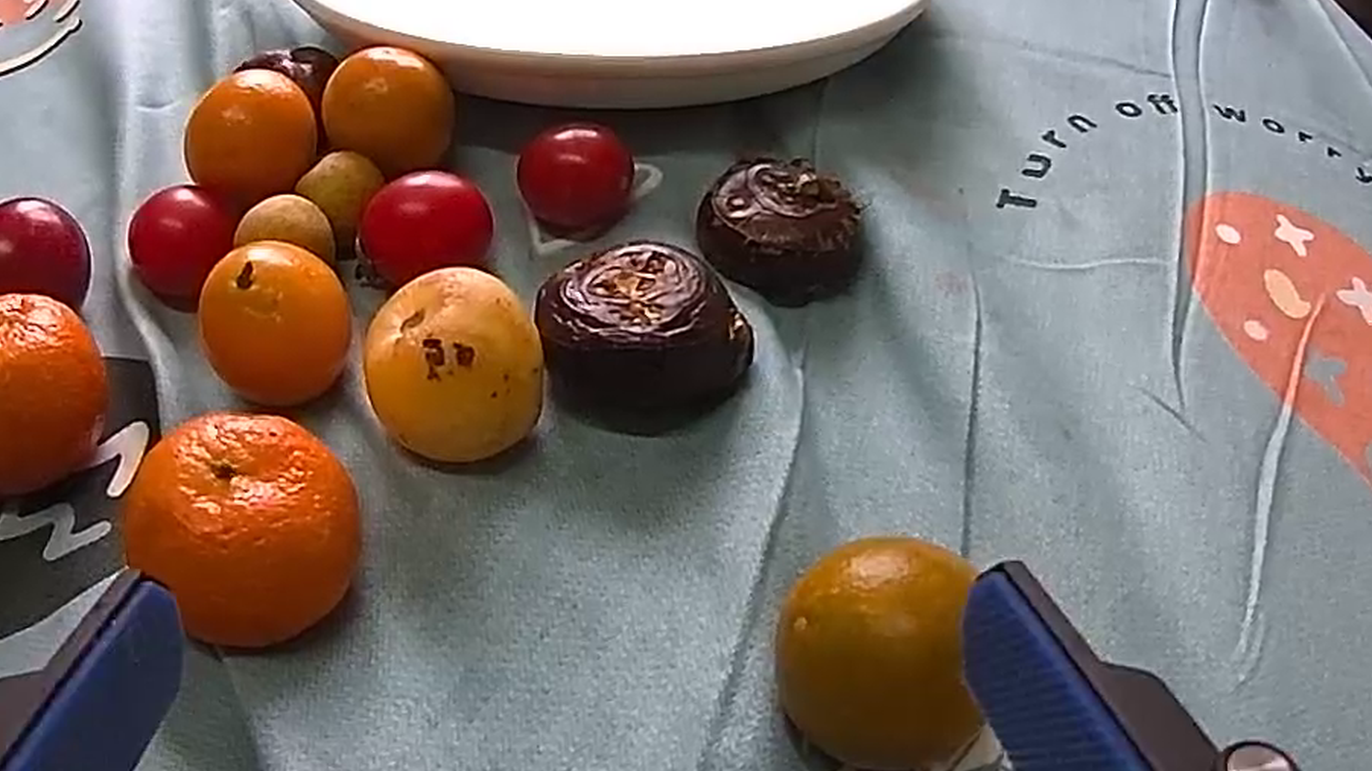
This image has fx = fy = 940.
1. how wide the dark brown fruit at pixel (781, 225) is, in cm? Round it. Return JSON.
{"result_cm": 4}
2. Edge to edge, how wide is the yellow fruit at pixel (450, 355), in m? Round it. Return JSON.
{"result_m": 0.03}
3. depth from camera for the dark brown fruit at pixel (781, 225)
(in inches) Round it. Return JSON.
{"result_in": 9}
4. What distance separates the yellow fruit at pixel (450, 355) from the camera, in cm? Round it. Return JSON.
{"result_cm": 17}
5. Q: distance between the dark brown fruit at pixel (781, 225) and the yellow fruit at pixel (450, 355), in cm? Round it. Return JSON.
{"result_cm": 9}
